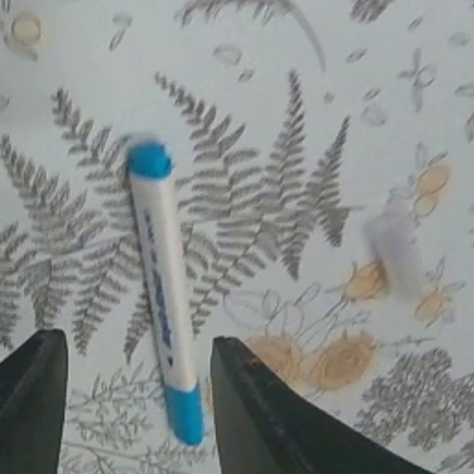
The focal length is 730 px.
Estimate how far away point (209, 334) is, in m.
0.262
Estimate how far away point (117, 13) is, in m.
0.191
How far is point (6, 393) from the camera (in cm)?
10.7
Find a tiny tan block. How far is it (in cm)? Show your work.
Pixel: (397, 248)
Opposite edges: (373, 255), (417, 247)
Size in pixels = √((417 − 373)² + (255 − 247)²) = 45 px
Physical size ≈ 1.7 cm
Depth = focal length × physical size / size in pixels = 730 × 1.7 / 45 = 27.6 cm
